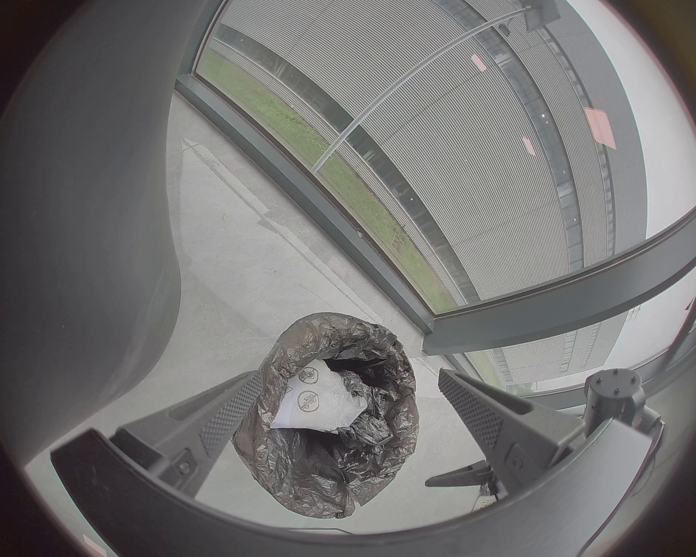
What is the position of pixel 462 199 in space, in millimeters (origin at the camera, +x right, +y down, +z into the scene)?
(320, -228, 454)

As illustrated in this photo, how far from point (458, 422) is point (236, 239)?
1308mm

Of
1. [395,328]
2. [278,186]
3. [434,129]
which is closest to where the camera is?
[434,129]

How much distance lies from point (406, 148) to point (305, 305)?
482 millimetres

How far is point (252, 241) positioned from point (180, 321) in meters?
0.232

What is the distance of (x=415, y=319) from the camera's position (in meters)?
0.729

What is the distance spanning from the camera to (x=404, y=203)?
531mm

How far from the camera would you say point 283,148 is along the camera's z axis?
48.8 centimetres

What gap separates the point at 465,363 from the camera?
3.091 feet

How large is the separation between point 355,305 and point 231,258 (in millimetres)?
362

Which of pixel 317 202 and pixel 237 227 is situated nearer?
pixel 237 227

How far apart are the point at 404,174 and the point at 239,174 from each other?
1.486 ft

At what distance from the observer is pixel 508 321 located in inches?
20.88

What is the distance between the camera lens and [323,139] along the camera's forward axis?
0.470 meters

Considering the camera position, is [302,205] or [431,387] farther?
[431,387]

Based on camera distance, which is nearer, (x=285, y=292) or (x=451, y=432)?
(x=285, y=292)

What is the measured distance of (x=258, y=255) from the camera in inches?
16.07

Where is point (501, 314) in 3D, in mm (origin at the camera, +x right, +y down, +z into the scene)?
(563, 126, 565)

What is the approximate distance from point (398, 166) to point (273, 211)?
0.363 metres

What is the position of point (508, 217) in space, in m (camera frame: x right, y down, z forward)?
(0.463, -0.183, 0.425)

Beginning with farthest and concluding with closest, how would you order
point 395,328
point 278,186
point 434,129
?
point 395,328
point 278,186
point 434,129

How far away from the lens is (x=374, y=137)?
0.424 metres

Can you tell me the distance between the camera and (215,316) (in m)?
0.315
